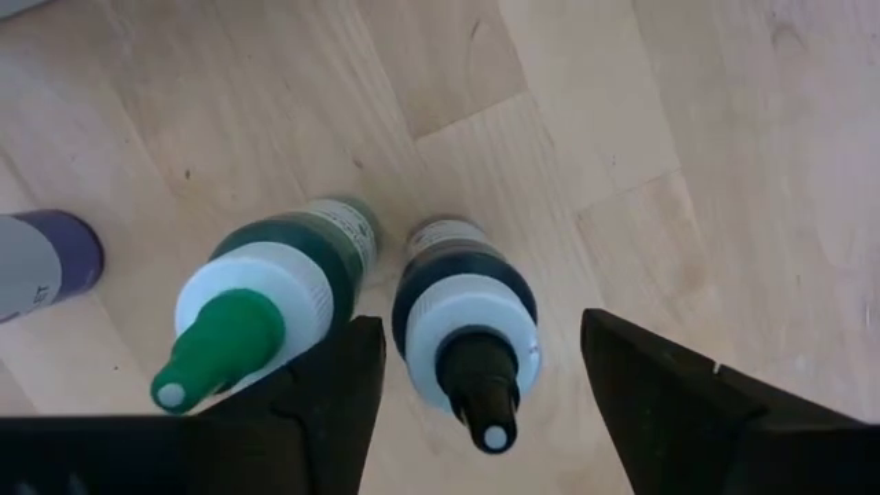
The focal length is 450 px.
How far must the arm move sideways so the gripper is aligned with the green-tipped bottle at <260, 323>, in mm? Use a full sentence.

Seen from the wrist camera, the green-tipped bottle at <260, 323> is offset from the fingertips by 41 mm left.

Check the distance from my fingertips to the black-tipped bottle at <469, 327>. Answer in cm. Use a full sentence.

Right now, the black-tipped bottle at <469, 327> is 2.5 cm from the gripper tips.

